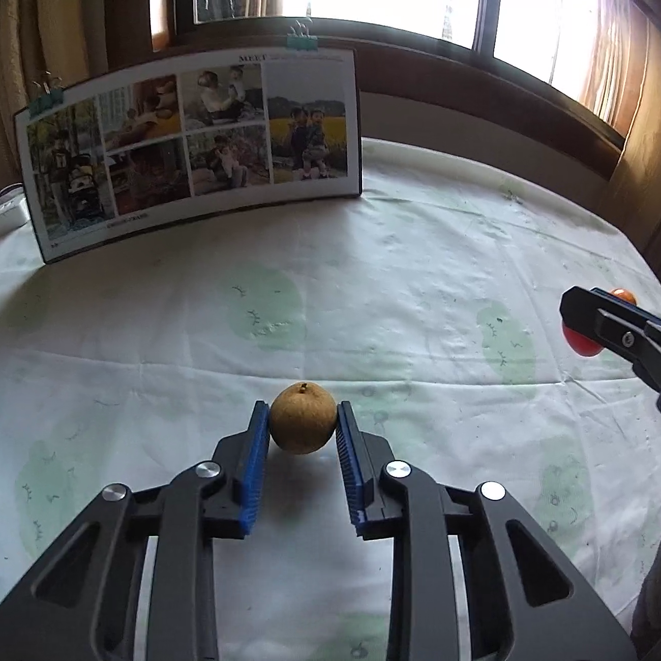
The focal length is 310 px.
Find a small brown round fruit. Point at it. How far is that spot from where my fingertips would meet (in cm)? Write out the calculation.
Where the fingertips would meet: at (299, 414), depth ≈ 13.1 cm
Small brown round fruit: at (303, 417), depth ≈ 10.5 cm
Ahead = object depth - fingertip depth = 10.5 - 13.1 = -2.6 cm
Right of the fingertips ≈ 0.2 cm
Down from the fingertips ≈ -0.6 cm
Straight-line distance = sqrt(ahead^2 + right^2 + down^2) = sqrt((-2.6)^2 + 0.2^2 + (-0.6)^2) = 2.7 cm
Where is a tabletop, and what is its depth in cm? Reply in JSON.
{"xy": [405, 284], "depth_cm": 19.1}
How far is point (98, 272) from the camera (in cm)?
19.3
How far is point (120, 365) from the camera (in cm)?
14.7
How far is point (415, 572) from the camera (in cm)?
4.2
